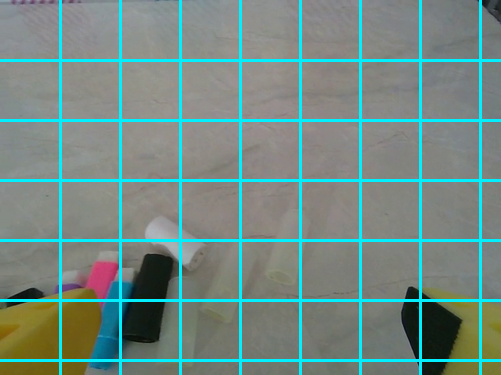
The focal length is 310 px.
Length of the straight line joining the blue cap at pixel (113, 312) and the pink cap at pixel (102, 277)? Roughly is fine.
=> 2 centimetres
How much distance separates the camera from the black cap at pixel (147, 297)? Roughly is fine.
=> 14 centimetres
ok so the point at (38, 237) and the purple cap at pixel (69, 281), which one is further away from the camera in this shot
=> The point at (38, 237)
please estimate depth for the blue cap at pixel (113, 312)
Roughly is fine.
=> 13 centimetres
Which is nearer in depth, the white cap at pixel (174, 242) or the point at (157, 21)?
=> The white cap at pixel (174, 242)
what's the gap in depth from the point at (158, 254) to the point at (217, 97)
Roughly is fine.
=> 9 centimetres
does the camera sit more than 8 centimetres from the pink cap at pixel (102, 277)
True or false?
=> True
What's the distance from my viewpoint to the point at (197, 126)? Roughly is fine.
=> 23 centimetres
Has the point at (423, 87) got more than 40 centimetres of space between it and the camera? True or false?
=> False
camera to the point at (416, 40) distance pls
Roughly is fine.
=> 30 centimetres
